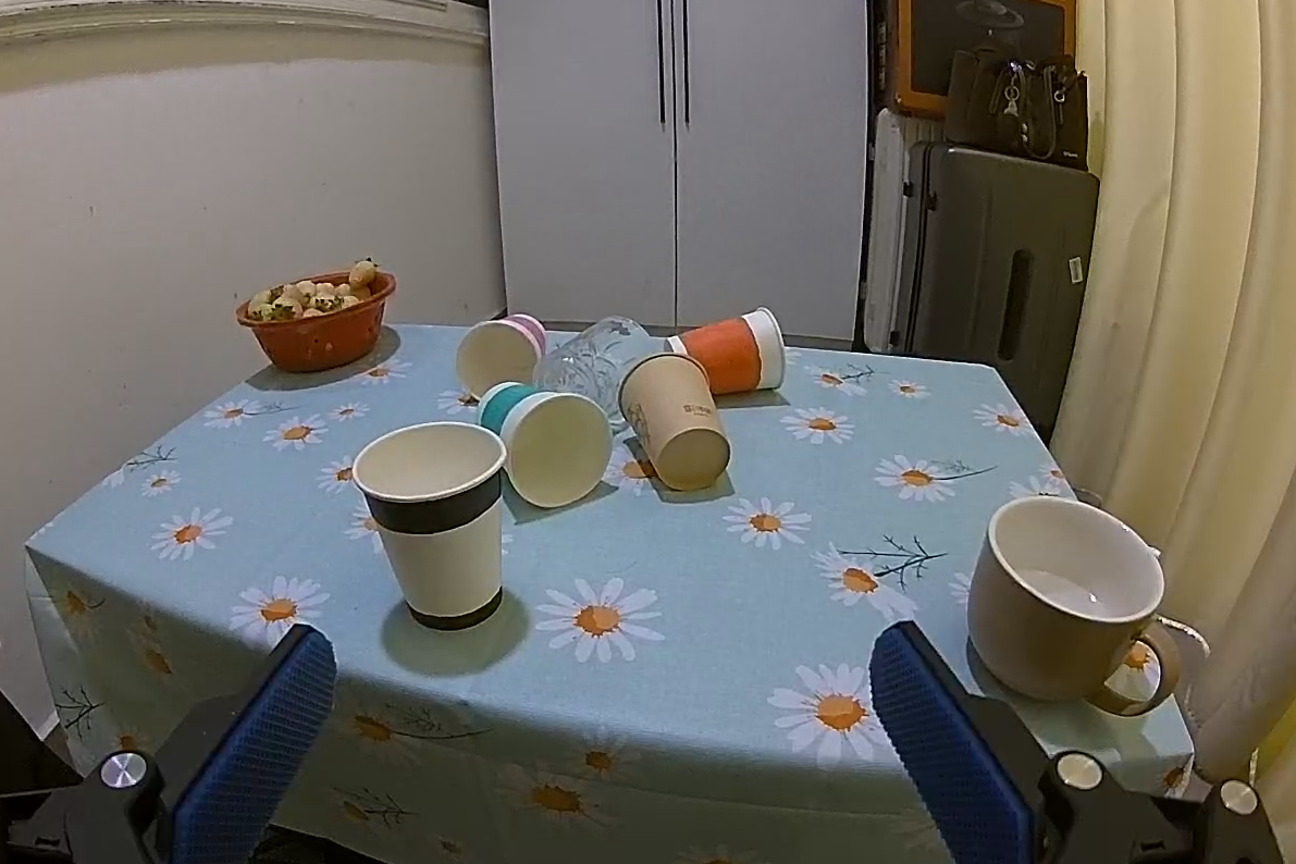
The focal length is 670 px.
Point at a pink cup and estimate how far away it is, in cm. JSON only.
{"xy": [501, 349], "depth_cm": 55.9}
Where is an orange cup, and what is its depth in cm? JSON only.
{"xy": [732, 349], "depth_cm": 54.1}
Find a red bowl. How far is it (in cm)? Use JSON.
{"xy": [319, 320], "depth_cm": 61.6}
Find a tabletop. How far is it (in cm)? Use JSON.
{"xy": [716, 597], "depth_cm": 35.3}
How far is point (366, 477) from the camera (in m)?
0.309
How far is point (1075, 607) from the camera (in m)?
0.281
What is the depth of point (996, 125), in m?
0.995
